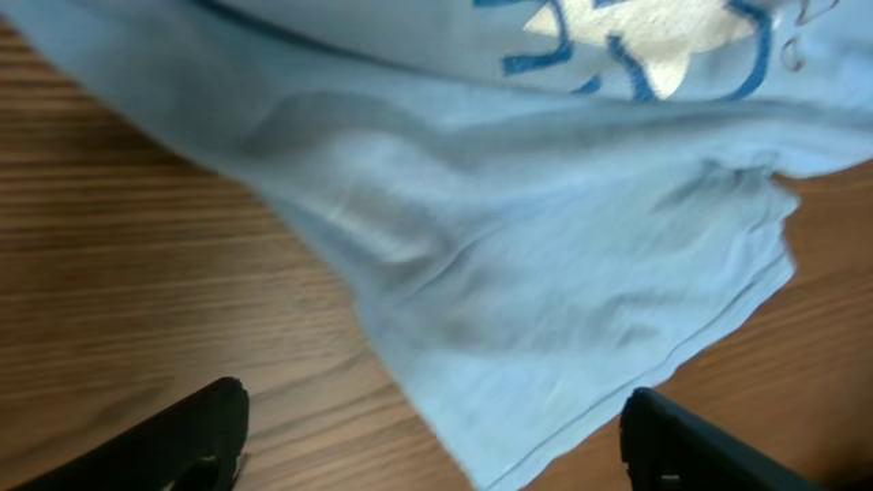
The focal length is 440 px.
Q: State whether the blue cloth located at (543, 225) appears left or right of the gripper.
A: Right.
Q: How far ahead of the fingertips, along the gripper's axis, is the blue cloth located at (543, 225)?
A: 0.092 meters.
